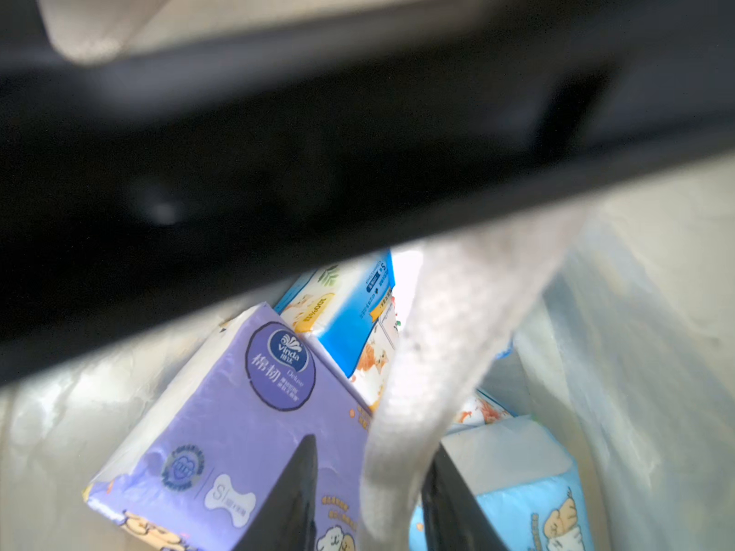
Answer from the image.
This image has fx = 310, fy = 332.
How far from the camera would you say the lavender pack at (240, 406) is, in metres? 0.14
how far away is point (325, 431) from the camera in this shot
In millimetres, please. 159
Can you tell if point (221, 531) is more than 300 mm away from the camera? No
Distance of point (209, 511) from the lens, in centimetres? 12
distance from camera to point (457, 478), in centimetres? 7
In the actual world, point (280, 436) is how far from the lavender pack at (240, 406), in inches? 1
